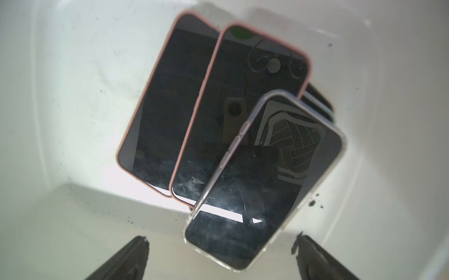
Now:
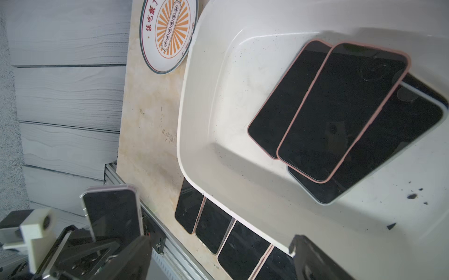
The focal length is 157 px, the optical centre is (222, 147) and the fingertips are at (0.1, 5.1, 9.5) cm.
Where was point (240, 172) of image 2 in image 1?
[127, 219]
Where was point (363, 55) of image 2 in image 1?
[247, 44]
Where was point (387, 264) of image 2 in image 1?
out of view
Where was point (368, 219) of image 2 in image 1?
[281, 234]
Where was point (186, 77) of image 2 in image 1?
out of view
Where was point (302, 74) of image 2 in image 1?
[181, 68]
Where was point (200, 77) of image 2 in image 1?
out of view
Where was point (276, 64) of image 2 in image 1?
[143, 49]
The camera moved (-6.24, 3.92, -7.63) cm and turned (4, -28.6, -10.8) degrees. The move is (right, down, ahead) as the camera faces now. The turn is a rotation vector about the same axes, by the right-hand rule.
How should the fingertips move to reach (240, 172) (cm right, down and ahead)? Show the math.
In image 1: (127, 219)
Lens distortion: small
Corrected for the turn = (127, 219) rotated by (-4, 28.6, 10.8) degrees = (203, 210)
Disparity in y = 210 − 172 = 38 px
Pixels from centre = 210 − 147 = 63 px
Depth = (focal length × move down − pixels from centre × move ahead) / disparity = (157 × 3.92 − 63 × (-7.63)) / 38 = (615.44 − (-480.69)) / 38 = 1096.13 / 38 = 28.8 cm
Right of the camera ≈ 3.4 cm
Down from the camera ≈ 4.3 cm
From the fingertips = (right, down, depth) − fingertips = (3.4, 4.3, 28.8) − (0.1, 5.1, 9.5) = (3.3, -0.8, 19.3) cm
Between the fingers? no
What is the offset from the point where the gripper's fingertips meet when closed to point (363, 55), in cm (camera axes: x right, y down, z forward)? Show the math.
In image 1: (247, 44)
Lens distortion: small
Corrected for the turn = (247, 44) rotated by (-4, 28.6, 10.8) degrees = (364, 49)
Disparity in y = 49 − 55 = -6 px, too small to triangulate
Depth ≈ 16.9 cm
Right of the camera ≈ 15.2 cm
Down from the camera ≈ -9.2 cm
From the fingertips = (right, down, depth) − fingertips = (15.2, -9.2, 16.9) − (0.1, 5.1, 9.5) = (15.1, -14.3, 7.4) cm
Between the fingers? no
